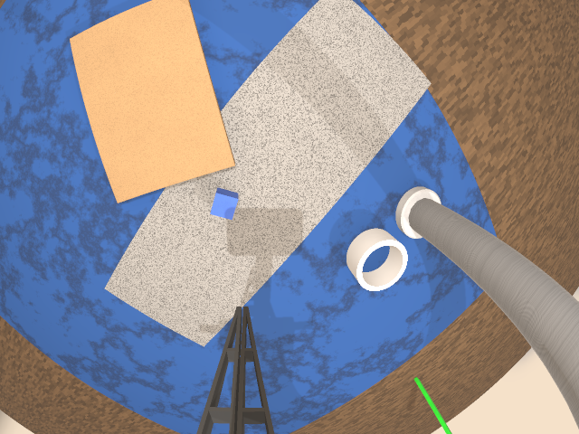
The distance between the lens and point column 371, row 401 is 216.7 cm.
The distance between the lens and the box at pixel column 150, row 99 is 31.3 cm.
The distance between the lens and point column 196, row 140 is 34.4 cm.
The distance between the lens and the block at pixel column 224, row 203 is 37.5 cm.
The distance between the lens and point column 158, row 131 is 32.9 cm.
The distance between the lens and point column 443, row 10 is 115.1 cm.
